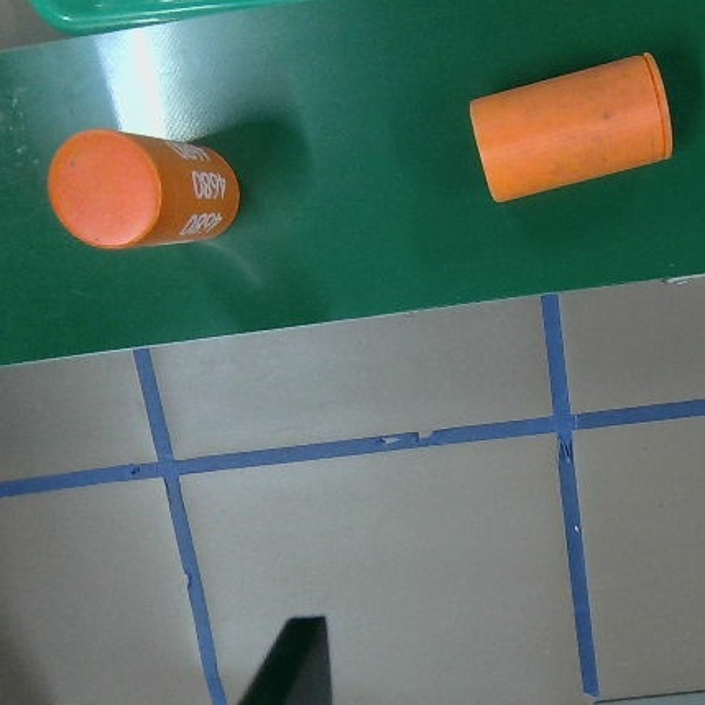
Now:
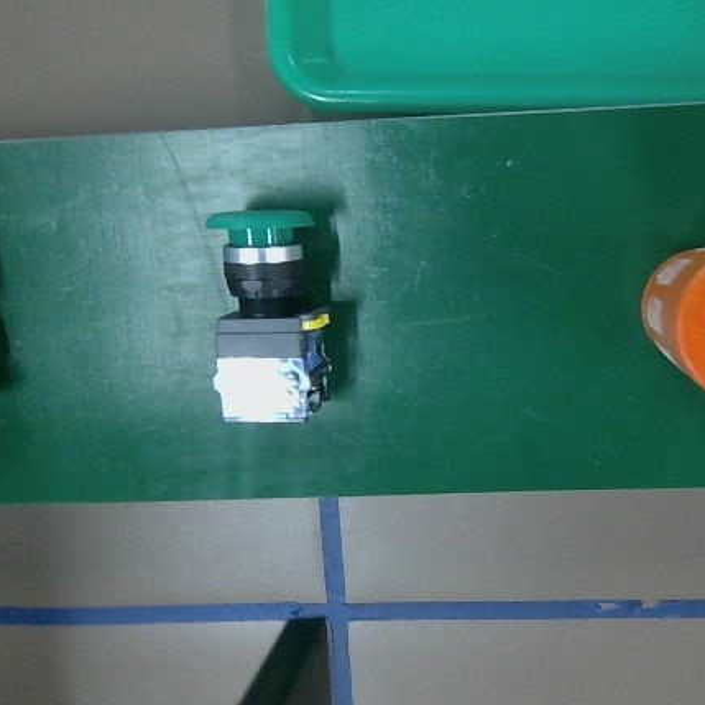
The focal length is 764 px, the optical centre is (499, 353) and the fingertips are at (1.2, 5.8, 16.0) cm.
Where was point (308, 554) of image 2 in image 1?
[136, 418]
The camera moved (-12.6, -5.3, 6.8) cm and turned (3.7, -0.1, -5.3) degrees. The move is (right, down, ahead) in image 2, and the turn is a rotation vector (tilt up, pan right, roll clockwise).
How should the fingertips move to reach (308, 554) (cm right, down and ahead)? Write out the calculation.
In image 1: (136, 418)
Lens distortion: small
With the camera's turn undone = (136, 418) rotated by (-3.7, 0.1, 5.3) degrees = (129, 434)
Shift in x = 129 - 308 = -179 px
Pixels from centre = 129 - 499 = -370 px
Depth = (focal length · move right - pixels from centre · move ahead) / shift = (764 · (-12.6) - (-370) · 6.8) / (-179) = (-9626.4 - (-2516)) / (-179) = -7110.4 / (-179) = 39.7 cm
Right of the camera = (x - centre x) · depth / focal length = (308 - 499) · 39.7 / 764 = -9.9 cm
Down from the camera = (y - centre y) · depth / focal length = (554 - 353) · 39.7 / 764 = 10.4 cm
Offset = (right, down, depth) - fingertips = (-9.9, 10.4, 39.7) - (1.2, 5.8, 16.0) = (-11.1, 4.6, 23.7) cm
Is that point where the fingertips would close? no
